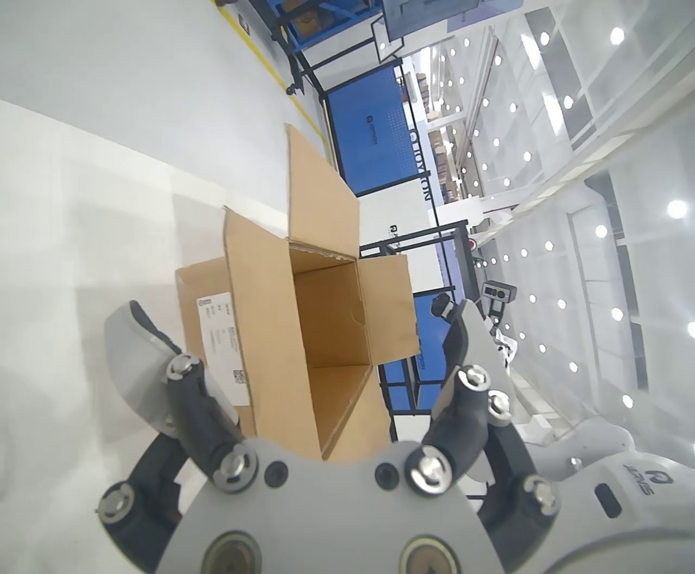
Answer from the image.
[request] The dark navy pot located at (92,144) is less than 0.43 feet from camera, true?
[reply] Not in this picture.
